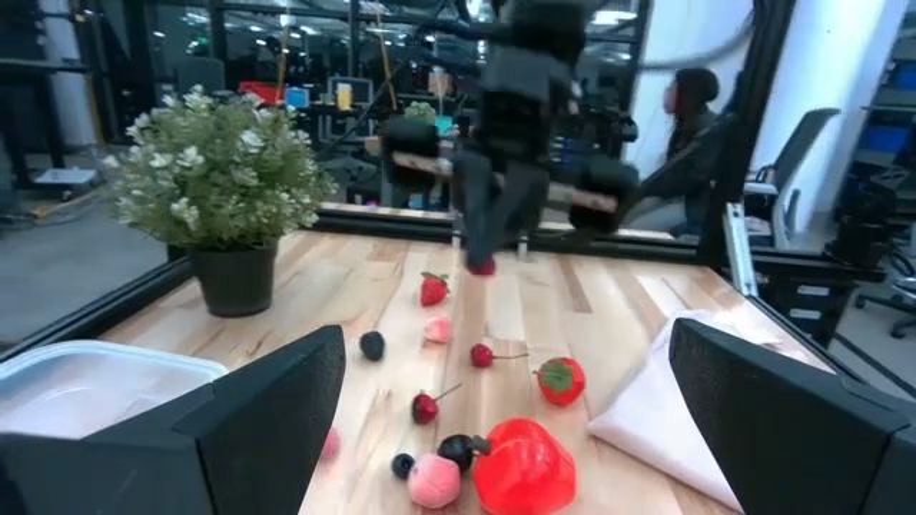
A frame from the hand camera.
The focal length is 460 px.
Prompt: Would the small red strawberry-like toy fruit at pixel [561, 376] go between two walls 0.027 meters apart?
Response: No

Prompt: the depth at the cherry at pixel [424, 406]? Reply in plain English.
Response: Seen from the camera, the cherry at pixel [424, 406] lies at a depth of 0.365 meters.

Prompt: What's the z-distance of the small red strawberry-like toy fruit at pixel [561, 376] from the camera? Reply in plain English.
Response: In this image, the depth of the small red strawberry-like toy fruit at pixel [561, 376] is roughly 0.397 meters.

